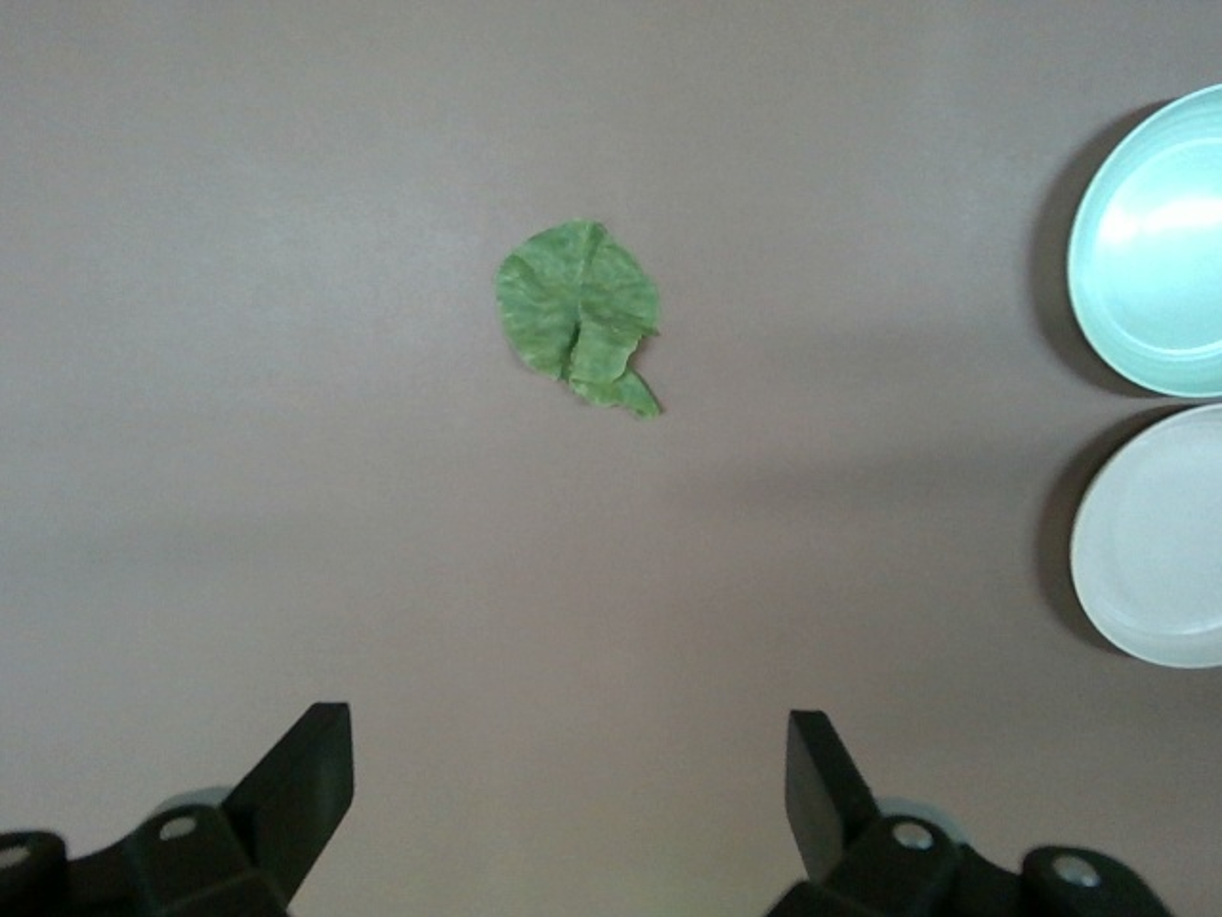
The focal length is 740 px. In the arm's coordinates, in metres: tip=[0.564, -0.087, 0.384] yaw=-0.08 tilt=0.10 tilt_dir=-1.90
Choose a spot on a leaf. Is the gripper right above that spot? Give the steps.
Leaf: pixel (579, 300)
Going straight down, the gripper lands at: (616, 454)
Gap right in the image ~ -0.023 m
Gap up in the image ~ 0.111 m
Image right, in the arm's axes = (cos(yaw), sin(yaw)) = (cos(-0.08), sin(-0.08)) = (0.997, -0.080)
Image up, in the arm's axes = (-sin(yaw), cos(yaw)) = (0.080, 0.997)
Move = gap right * image right + gap up * image up = -0.023 * (0.997, -0.080) + 0.111 * (0.080, 0.997) = (-0.014, 0.113) m
Target = tip + move = (0.564, -0.087) + (-0.014, 0.113) = (0.550, 0.026) m
Distance to move = sqrt((-0.014)**2 + 0.113**2) = 0.114 m
Lined up (within 0.02 m)? 0.114 >= 0.02, so no
